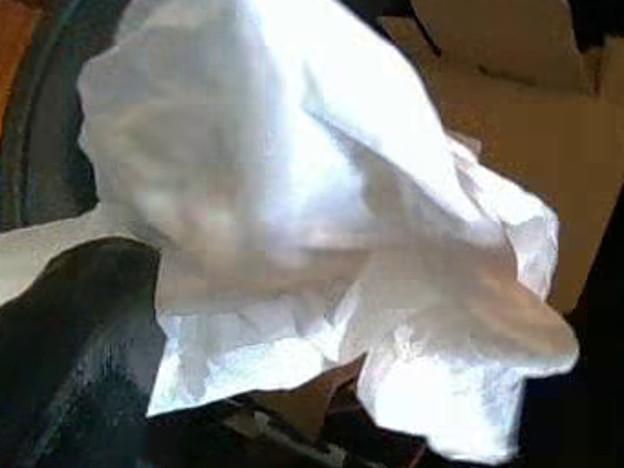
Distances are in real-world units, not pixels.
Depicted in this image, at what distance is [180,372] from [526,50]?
23.5 centimetres

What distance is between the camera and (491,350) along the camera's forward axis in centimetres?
11.0

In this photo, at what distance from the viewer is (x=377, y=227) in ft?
0.357

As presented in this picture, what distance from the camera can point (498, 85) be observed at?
0.339 m

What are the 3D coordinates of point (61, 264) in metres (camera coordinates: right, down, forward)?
(-0.029, 0.004, 0.087)

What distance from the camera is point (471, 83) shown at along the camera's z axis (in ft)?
1.141

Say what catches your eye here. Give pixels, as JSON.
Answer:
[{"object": "crumpled white paper", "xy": [291, 180]}]

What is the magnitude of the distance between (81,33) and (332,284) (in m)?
0.182

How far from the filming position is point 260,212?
0.344ft

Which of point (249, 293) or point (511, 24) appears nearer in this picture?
point (249, 293)

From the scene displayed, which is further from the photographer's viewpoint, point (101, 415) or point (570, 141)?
point (570, 141)

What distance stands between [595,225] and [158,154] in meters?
0.245

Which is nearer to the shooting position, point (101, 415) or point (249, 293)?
point (101, 415)

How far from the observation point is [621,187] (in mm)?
307

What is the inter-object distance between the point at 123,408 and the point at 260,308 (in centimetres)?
3.2

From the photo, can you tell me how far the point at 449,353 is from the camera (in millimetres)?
111

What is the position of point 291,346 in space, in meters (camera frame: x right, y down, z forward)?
(-0.003, 0.018, 0.120)

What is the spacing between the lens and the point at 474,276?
0.364 feet
